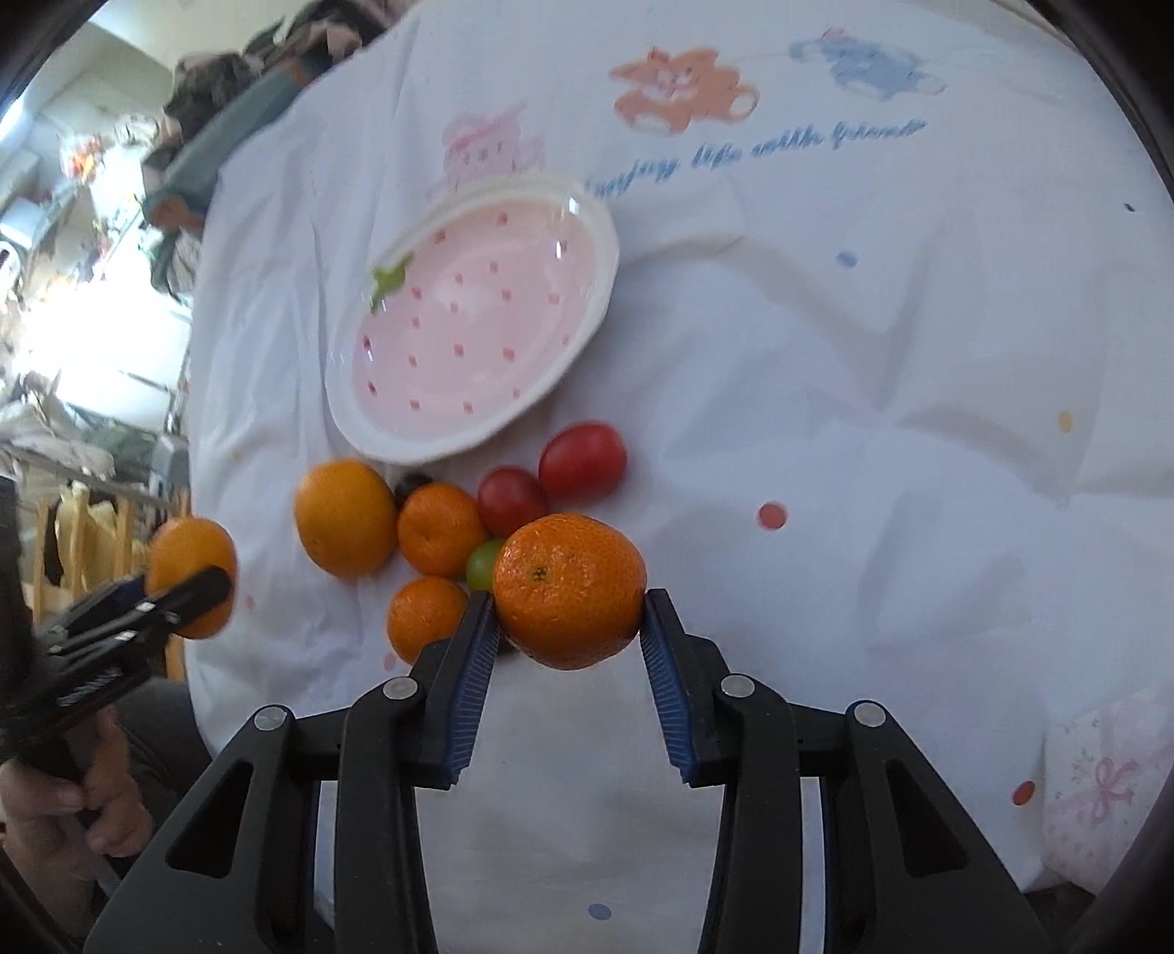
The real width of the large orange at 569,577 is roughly 37 mm.
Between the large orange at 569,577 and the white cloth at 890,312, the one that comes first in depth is the large orange.
